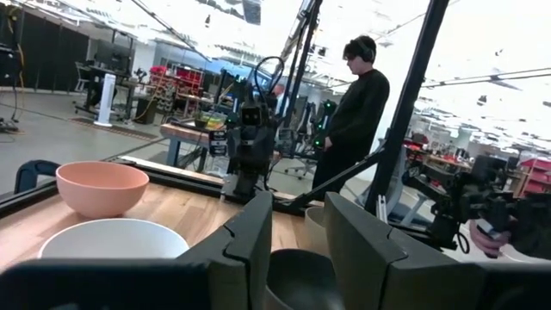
The gap between the jaw tips and the white bowl at pixel (112, 239) is about 35.8 centimeters.
The up/down move of the end effector in its own frame that lines it up with the black bowl at pixel (300, 275) is 26.0 centimeters down.
